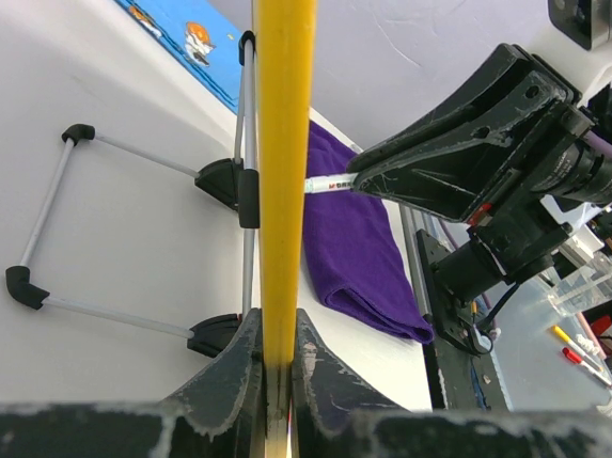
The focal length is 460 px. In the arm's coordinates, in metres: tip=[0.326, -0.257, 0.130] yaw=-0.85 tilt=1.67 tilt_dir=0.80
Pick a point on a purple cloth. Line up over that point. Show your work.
Purple cloth: pixel (355, 261)
Where the gripper would land: (127, 454)
Error right in the image ≈ 0.169 m
Error up in the image ≈ 0.228 m
Image right, in the arm's axes = (cos(yaw), sin(yaw)) = (cos(-0.85), sin(-0.85)) = (0.660, -0.751)
Image up, in the arm's axes = (-sin(yaw), cos(yaw)) = (0.751, 0.660)
Move = error right · image right + error up · image up = 0.169 · (0.660, -0.751) + 0.228 · (0.751, 0.660) = (0.283, 0.024) m
Goal = tip + move = (0.326, -0.257) + (0.283, 0.024) = (0.609, -0.233) m
Distance to move = √(0.283² + 0.024²) = 0.284 m
Lined up before moving (within 0.02 m)? 0.284 ≥ 0.02, so no
